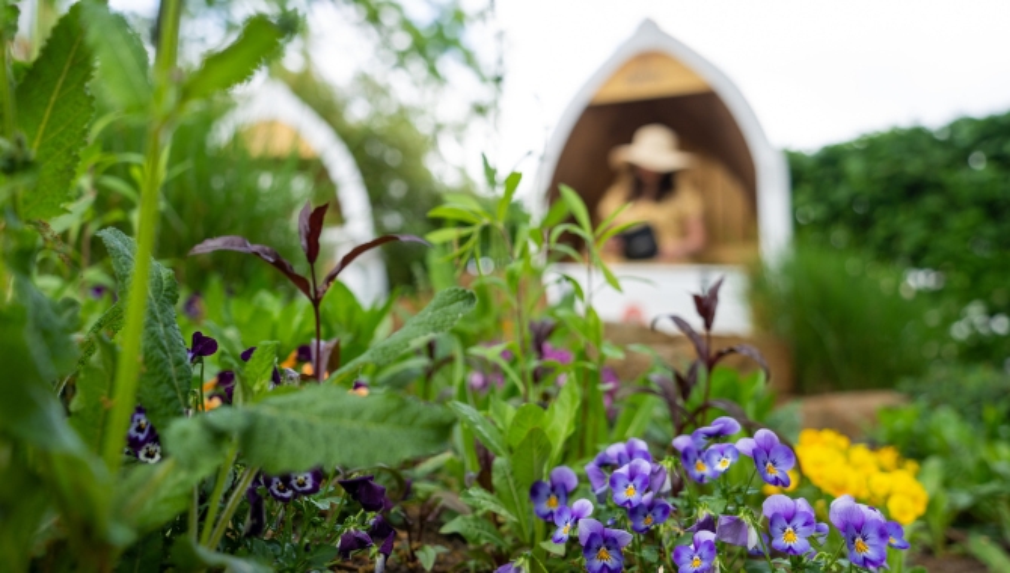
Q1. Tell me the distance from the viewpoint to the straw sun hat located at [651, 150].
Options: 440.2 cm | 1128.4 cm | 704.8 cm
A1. 440.2 cm

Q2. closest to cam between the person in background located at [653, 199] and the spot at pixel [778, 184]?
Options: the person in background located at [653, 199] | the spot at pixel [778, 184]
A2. the spot at pixel [778, 184]

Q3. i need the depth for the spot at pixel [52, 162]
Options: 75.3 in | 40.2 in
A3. 40.2 in

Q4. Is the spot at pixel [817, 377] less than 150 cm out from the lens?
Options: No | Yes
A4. No

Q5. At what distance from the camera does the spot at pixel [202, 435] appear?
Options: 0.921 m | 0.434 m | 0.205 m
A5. 0.921 m

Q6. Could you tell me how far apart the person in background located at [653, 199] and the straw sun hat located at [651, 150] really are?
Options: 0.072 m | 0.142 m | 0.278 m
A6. 0.278 m

